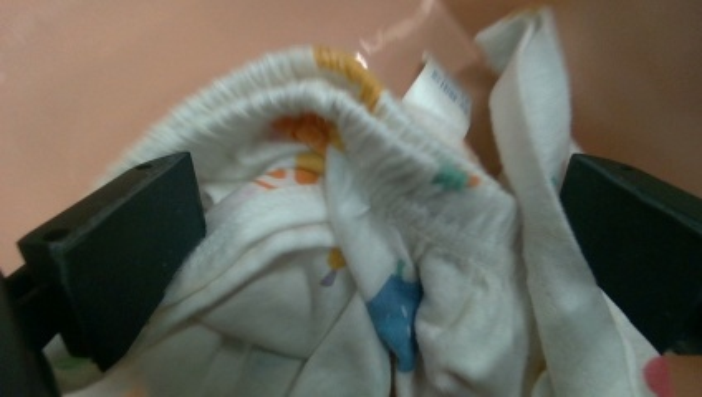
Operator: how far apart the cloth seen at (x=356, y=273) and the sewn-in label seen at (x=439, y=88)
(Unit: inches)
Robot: 2.1 in.
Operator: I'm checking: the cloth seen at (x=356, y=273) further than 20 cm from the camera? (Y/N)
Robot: N.
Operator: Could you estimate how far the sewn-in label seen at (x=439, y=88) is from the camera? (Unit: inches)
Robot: 3.8 in.
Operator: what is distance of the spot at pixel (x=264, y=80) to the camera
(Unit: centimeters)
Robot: 7.5 cm.
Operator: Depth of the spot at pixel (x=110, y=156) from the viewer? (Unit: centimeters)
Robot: 10.6 cm.
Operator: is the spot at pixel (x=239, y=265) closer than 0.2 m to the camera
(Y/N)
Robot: Y.
